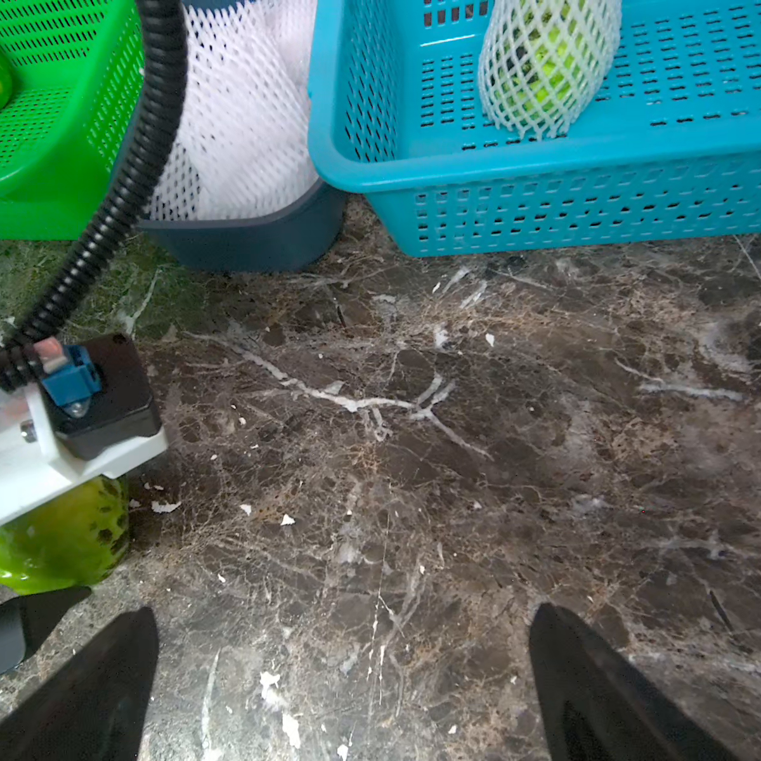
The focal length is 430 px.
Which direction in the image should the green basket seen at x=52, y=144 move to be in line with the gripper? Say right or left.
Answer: right
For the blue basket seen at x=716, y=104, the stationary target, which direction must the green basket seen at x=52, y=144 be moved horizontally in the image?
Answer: right
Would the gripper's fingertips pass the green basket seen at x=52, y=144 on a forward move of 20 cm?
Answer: No.
